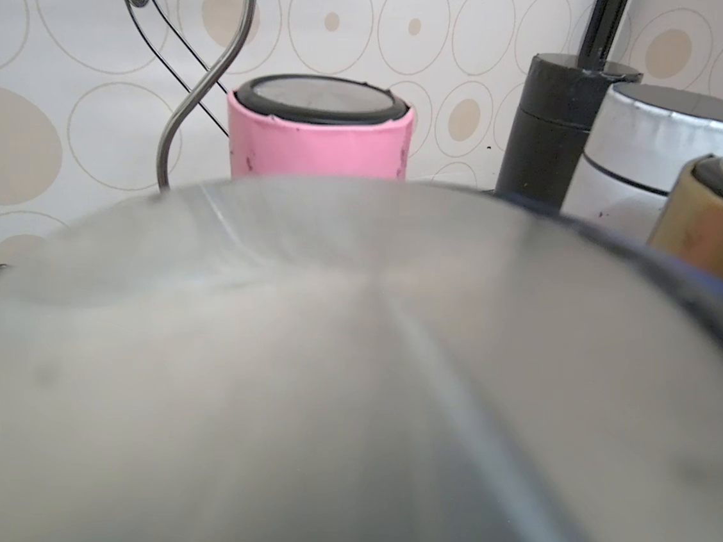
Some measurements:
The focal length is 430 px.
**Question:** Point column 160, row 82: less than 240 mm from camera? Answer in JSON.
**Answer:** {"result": false}

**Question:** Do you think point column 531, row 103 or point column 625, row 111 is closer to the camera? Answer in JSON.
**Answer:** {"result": "point column 625, row 111"}

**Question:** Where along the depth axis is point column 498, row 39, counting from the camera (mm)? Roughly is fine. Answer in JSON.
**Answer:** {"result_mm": 581}

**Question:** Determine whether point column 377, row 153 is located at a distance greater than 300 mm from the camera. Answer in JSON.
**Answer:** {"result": false}

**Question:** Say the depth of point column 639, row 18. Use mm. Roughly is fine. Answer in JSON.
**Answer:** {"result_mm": 604}

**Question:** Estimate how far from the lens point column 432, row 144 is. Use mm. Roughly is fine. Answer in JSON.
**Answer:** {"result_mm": 620}

